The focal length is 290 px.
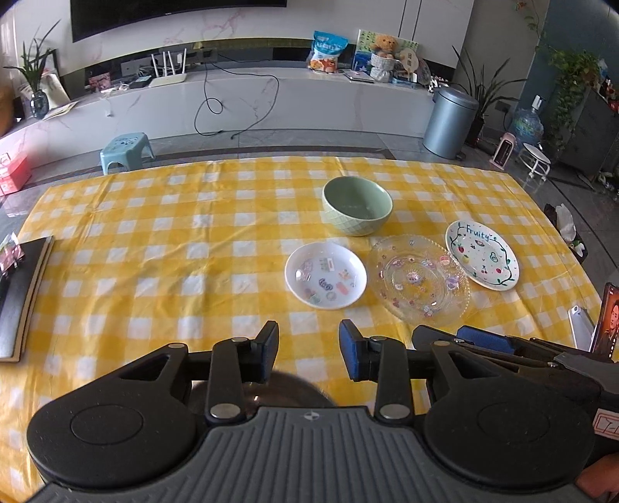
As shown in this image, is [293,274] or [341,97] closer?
[293,274]

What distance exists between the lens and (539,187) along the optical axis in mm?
1580

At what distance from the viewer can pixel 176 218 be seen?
1.277 ft

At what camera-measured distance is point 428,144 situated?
1506 mm

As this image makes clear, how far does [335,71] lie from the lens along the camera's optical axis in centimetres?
137.8

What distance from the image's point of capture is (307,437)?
5.2cm

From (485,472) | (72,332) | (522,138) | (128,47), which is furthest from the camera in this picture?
(522,138)

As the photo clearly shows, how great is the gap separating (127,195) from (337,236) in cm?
35.7

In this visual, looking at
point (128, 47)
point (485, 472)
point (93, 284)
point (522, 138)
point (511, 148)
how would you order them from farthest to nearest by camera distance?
point (522, 138) > point (511, 148) > point (128, 47) > point (93, 284) > point (485, 472)

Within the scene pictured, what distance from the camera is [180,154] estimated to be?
121.9 centimetres

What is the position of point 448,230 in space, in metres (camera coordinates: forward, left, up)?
(0.417, -0.217, 0.043)

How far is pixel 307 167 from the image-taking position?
1.651 feet

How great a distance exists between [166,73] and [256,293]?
1.509 metres

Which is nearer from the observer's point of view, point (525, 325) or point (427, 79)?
point (525, 325)

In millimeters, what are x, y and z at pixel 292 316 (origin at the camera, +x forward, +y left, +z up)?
(312, 20, -64)

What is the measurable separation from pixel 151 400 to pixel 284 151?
1357mm

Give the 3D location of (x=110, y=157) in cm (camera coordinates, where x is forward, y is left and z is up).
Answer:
(95.5, 85.1, 42.8)

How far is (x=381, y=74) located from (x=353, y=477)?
175.0cm

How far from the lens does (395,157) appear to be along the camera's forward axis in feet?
4.573

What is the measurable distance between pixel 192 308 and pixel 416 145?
1.619 meters

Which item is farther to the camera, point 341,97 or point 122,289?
point 341,97

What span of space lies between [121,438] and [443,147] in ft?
5.742

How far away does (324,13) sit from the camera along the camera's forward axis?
3.754 feet
